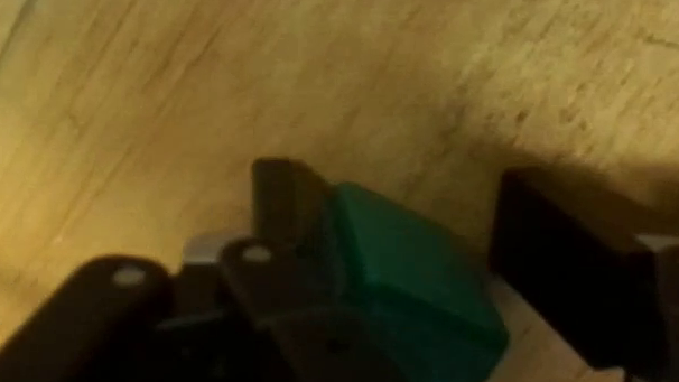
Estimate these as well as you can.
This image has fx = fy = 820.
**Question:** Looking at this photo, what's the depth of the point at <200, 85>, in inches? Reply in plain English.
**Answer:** Looking through the camera, the point at <200, 85> is about 6.6 in away.

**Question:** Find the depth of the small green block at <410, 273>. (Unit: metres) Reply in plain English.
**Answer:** The z-distance from the camera to the small green block at <410, 273> is 0.144 m.

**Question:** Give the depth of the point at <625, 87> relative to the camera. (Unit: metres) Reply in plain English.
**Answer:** The point at <625, 87> lies at roughly 0.169 m from the camera.

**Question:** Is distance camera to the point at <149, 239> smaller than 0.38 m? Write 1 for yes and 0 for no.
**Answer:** 1

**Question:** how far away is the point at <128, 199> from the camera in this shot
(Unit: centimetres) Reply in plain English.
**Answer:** The depth of the point at <128, 199> is 17.5 cm.

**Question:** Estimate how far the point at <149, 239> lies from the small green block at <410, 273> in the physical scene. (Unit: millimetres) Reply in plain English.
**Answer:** The vector from the small green block at <410, 273> to the point at <149, 239> has a length of 63 mm.

